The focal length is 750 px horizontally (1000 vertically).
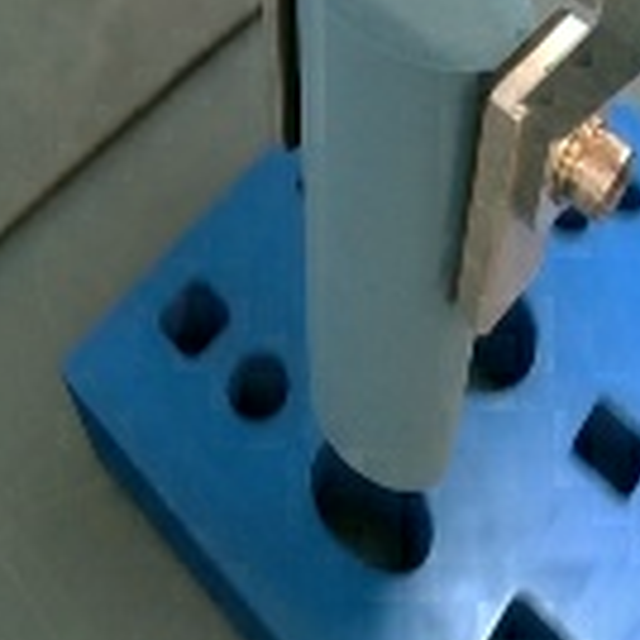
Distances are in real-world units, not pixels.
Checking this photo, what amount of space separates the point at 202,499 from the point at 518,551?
4.04 inches

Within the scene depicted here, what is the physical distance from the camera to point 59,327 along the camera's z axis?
1.102 feet

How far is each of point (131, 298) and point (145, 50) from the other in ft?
0.482

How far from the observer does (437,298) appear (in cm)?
14.2

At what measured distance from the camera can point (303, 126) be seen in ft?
0.466

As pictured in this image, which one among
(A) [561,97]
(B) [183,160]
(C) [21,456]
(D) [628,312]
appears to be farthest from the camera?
(B) [183,160]

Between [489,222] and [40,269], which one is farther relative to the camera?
[40,269]

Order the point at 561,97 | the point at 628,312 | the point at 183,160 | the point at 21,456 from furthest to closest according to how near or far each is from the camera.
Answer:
the point at 183,160, the point at 21,456, the point at 628,312, the point at 561,97

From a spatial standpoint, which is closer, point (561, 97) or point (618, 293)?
point (561, 97)

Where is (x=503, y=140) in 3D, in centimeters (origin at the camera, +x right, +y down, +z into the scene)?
(2.7, -2.0, 11.0)

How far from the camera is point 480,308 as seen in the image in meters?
0.132

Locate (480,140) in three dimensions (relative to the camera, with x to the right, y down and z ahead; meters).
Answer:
(0.026, -0.022, 0.120)

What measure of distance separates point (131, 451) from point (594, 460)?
0.169 meters

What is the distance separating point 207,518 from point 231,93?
20.8 centimetres

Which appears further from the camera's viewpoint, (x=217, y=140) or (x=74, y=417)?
(x=217, y=140)

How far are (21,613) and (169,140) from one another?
0.610 ft

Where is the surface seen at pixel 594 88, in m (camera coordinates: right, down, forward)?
(0.040, -0.025, 0.107)

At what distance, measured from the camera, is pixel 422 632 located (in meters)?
0.226

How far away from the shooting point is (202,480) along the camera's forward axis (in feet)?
0.815

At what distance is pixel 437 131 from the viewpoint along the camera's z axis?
119 millimetres

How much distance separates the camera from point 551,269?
0.284m

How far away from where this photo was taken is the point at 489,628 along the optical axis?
0.226 m

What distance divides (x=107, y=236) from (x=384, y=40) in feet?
0.878
